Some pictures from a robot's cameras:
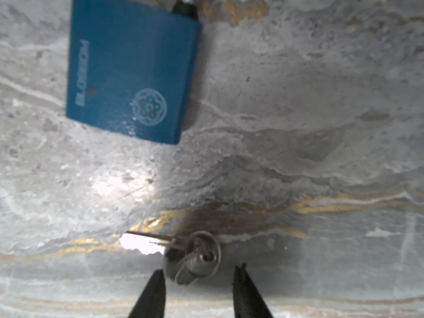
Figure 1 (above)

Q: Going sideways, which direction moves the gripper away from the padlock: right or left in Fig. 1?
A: Right.
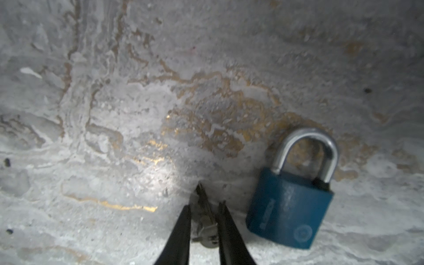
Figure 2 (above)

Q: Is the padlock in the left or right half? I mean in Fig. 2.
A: Right.
